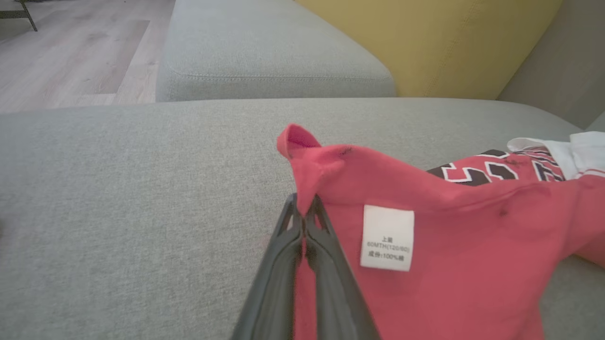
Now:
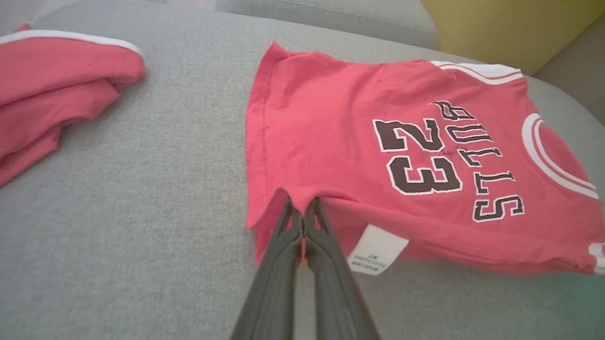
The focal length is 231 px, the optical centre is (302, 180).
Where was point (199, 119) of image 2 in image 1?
[65, 309]
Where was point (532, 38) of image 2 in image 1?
[489, 63]
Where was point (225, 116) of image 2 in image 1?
[114, 289]
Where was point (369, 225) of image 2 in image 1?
moved
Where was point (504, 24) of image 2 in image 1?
[458, 56]
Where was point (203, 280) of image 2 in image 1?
out of view
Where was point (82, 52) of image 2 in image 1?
out of view
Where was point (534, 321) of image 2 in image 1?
out of view
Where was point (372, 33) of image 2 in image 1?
[328, 90]
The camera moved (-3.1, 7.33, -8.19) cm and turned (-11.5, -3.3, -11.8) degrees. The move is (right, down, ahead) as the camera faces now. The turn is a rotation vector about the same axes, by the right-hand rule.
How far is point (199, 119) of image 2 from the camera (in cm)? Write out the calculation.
Match in image 1: (65, 309)
Lens distortion: too large to triangulate
Depth by eye ≈ 21.0 cm
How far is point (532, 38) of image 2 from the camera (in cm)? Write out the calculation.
Match in image 1: (489, 63)
Lens distortion: too large to triangulate
Depth by eye ≈ 54.2 cm
